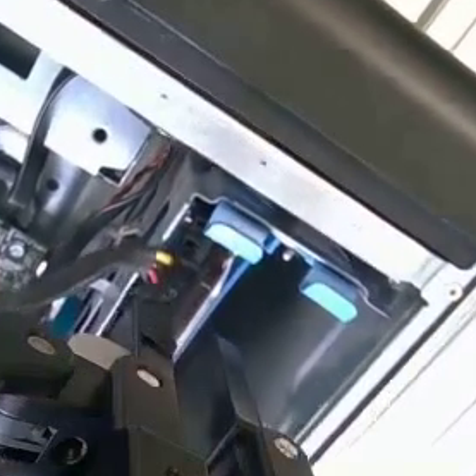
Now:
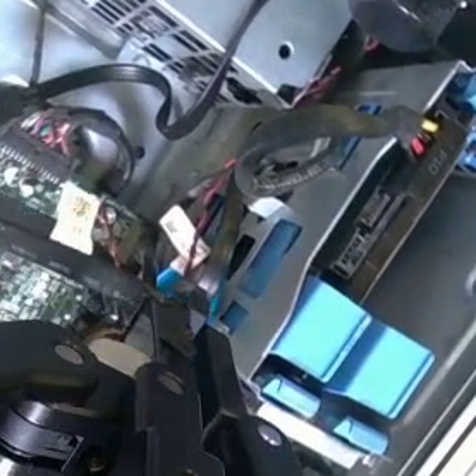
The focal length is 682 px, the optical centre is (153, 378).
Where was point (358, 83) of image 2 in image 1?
[177, 168]
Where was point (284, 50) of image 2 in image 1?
[100, 134]
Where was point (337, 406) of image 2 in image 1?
out of view
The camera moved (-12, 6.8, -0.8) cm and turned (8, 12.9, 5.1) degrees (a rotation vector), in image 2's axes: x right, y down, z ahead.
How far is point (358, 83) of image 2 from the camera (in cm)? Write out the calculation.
In image 1: (177, 168)
Lens distortion: small
Corrected for the turn = (177, 168) rotated by (-8, -12.9, -5.1) degrees = (9, 271)
Disparity in x = 9 - 358 = -349 px
Pixels from centre = 9 - 153 = -144 px
Depth = (focal length · move right - pixels from centre · move ahead) / disparity = (682 · (-12) - (-144) · (-0.8)) / (-349) = (-8184 - 115.2) / (-349) = -8299.2 / (-349) = 23.8 cm
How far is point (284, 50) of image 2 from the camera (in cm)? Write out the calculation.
In image 1: (100, 134)
Lens distortion: small
Corrected for the turn = (100, 134) rotated by (-8, -12.9, -5.1) degrees = (-73, 241)
Disparity in x = -73 - 284 = -357 px
Pixels from centre = -73 - 153 = -226 px
Depth = (focal length · move right - pixels from centre · move ahead) / disparity = (682 · (-12) - (-226) · (-0.8)) / (-357) = (-8184 - 180.8) / (-357) = -8364.8 / (-357) = 23.4 cm
